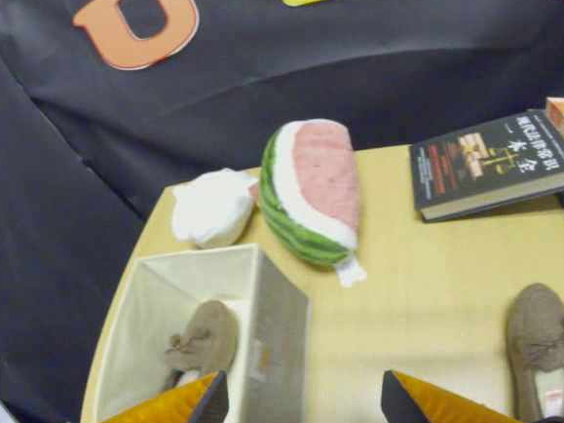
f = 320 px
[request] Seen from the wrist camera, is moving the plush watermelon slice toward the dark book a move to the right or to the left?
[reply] right
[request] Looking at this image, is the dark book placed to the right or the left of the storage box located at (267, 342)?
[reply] right
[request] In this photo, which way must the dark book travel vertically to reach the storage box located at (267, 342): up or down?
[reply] down
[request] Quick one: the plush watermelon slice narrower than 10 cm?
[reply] no
